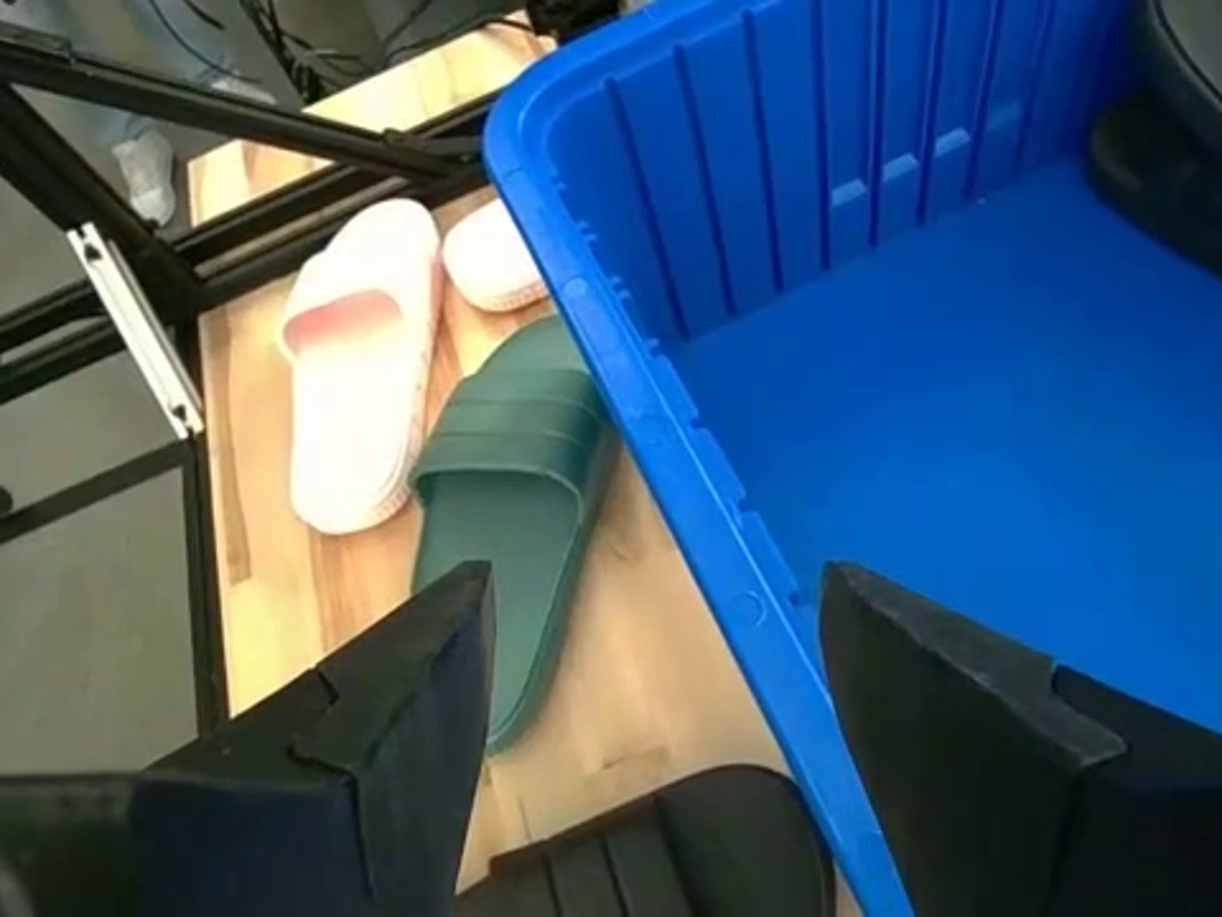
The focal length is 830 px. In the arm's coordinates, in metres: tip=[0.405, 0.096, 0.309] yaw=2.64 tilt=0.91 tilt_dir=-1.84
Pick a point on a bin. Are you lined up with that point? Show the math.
Bin: at (940, 390)
Going straight down, the gripper lands at: (774, 747)
Error right in the image ≈ 0.092 m
Error up in the image ≈ 0.213 m
Image right, in the arm's axes = (cos(yaw), sin(yaw)) = (cos(2.64), sin(2.64)) = (-0.877, 0.481)
Image up, in the arm's axes = (-sin(yaw), cos(yaw)) = (-0.481, -0.877)
Move = error right × image right + error up × image up = 0.092 × (-0.877, 0.481) + 0.213 × (-0.481, -0.877) = (-0.183, -0.143) m
New position = tip + move = (0.405, 0.096) + (-0.183, -0.143) = (0.222, -0.047) m
Distance to move = √((-0.183)² + (-0.143)²) = 0.232 m
Lined up (within 0.02 m)? 0.232 ≥ 0.02, so no
